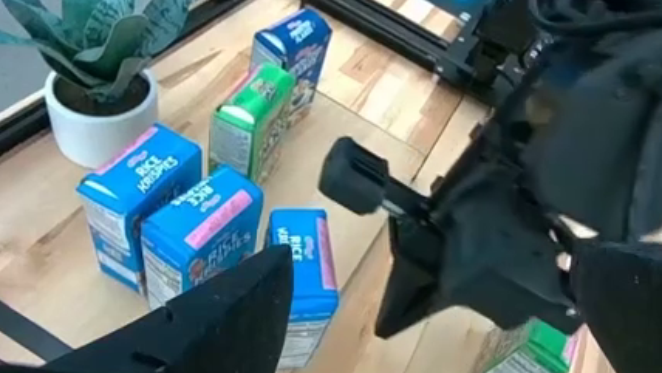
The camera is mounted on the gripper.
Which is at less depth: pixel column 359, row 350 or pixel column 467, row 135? Pixel column 359, row 350 is in front.
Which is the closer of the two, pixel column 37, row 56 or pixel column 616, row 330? Pixel column 616, row 330 sits closer.
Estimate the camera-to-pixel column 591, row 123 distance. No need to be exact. I'd say 17 cm.
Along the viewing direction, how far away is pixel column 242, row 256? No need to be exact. About 40 cm.
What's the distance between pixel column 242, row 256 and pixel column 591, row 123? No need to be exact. Best guess: 29 cm.
